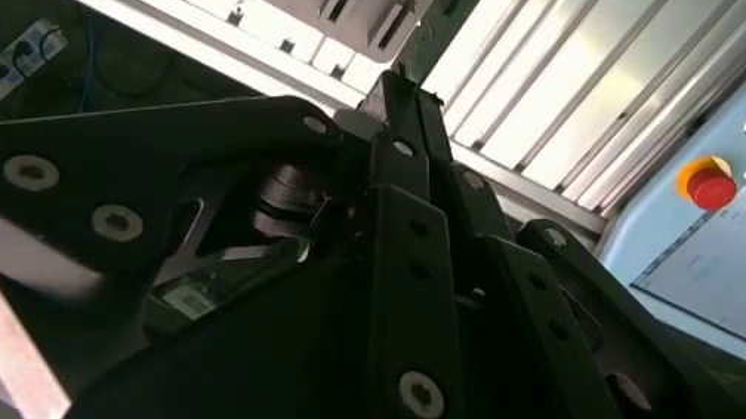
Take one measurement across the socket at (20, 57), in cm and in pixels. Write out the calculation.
Physical size: about 7.6 cm
Endpoints: (10, 45), (33, 73)
Size in pixels = sqrt((33 - 10)^2 + (73 - 45)^2) = 36 px
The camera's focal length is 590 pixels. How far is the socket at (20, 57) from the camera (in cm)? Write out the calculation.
Distance = focal length * physical size / size in pixels = 590 * 7.6 / 36 = 124.6 cm
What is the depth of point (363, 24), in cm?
39.0
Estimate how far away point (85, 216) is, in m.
0.072
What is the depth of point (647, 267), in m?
0.459
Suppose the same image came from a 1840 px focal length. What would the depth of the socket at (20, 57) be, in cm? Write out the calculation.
Distance = focal length * physical size / size in pixels = 1840 * 7.6 / 36 = 388.4 cm
